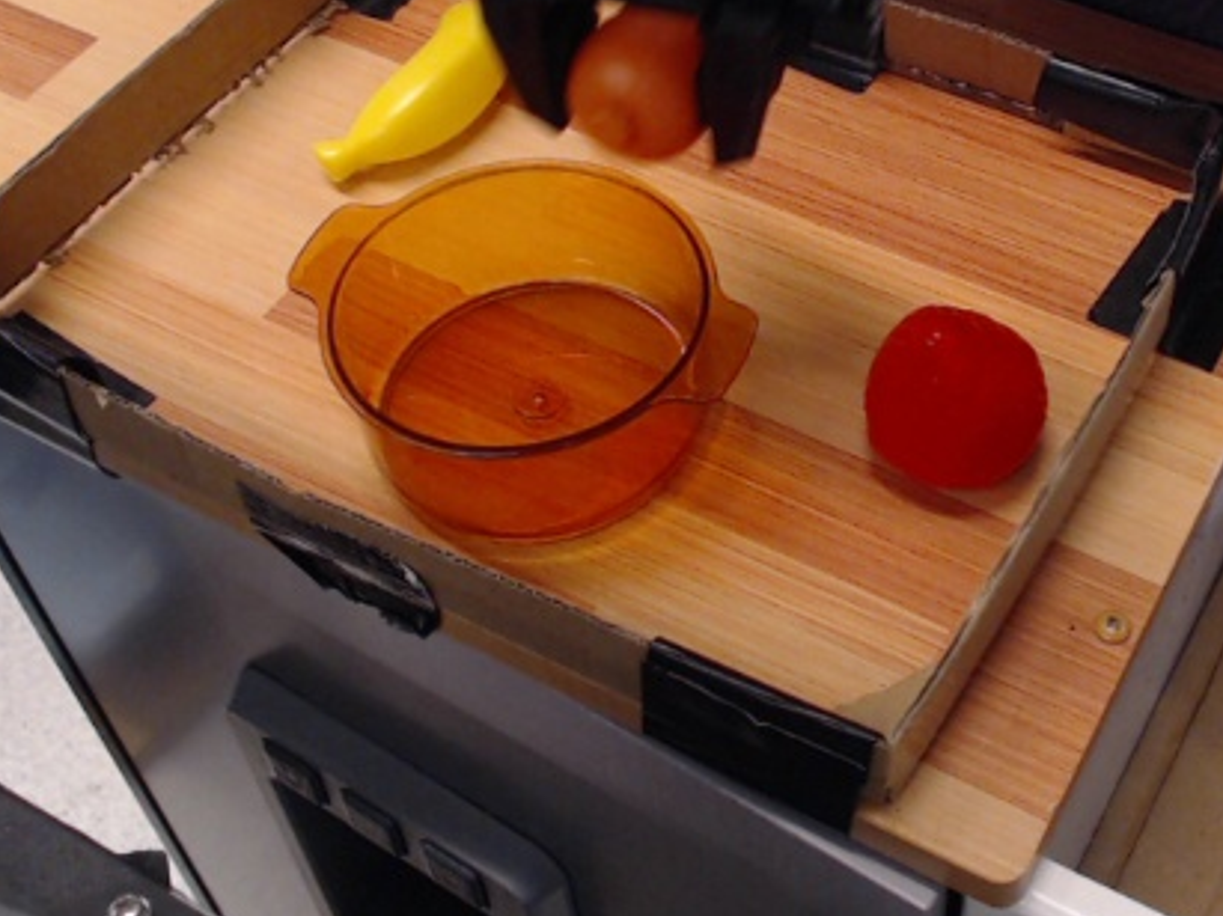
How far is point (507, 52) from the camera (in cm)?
38.2
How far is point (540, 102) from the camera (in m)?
0.396
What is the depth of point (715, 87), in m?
0.372
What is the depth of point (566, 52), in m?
0.398
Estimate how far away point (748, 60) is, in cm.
36.2
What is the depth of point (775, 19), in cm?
35.7
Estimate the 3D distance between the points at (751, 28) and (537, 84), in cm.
6.0
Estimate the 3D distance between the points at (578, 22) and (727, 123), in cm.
4.6
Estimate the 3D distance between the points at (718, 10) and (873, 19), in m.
0.031
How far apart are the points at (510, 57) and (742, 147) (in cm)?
5.3
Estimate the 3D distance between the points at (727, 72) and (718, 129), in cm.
2.2
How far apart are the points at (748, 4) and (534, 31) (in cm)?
4.8
